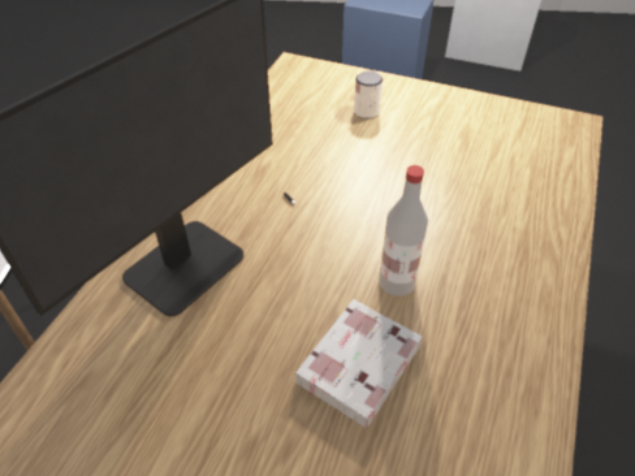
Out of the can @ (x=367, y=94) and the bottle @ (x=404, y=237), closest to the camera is the bottle.
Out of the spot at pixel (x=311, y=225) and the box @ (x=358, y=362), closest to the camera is the box @ (x=358, y=362).
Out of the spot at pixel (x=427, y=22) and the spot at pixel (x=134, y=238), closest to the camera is the spot at pixel (x=134, y=238).
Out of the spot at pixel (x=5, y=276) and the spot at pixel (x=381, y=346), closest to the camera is the spot at pixel (x=381, y=346).
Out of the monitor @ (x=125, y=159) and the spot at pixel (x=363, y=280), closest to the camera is the monitor @ (x=125, y=159).
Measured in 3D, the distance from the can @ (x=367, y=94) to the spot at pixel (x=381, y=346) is 74.4 cm.
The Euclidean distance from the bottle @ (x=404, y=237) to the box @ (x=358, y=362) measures 23.6 cm.
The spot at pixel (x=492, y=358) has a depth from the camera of 106.5 cm.
